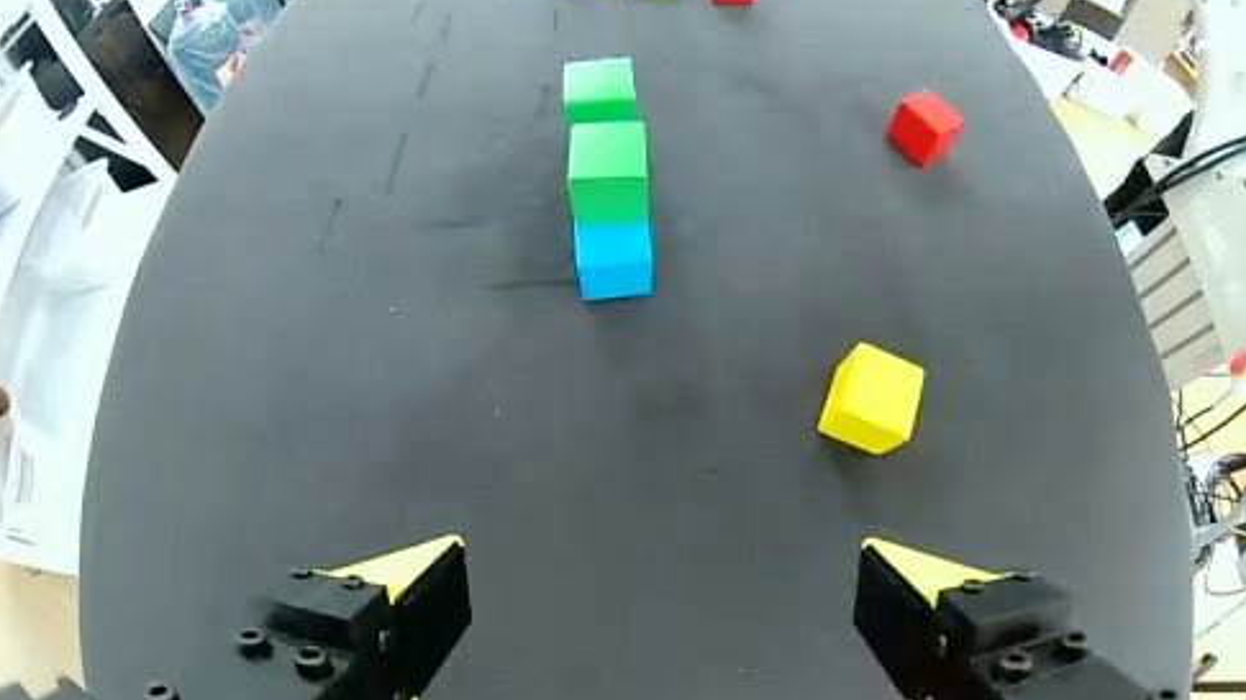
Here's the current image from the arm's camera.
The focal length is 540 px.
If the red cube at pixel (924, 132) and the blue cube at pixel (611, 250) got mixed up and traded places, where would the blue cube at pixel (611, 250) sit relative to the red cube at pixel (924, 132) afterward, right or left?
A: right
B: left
A
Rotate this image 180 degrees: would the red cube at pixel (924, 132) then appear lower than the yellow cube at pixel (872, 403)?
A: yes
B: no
A
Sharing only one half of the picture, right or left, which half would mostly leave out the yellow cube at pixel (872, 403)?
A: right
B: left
B
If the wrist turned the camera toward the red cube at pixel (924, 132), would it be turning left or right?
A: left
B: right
B
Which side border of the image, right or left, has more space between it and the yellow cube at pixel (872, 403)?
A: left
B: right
A
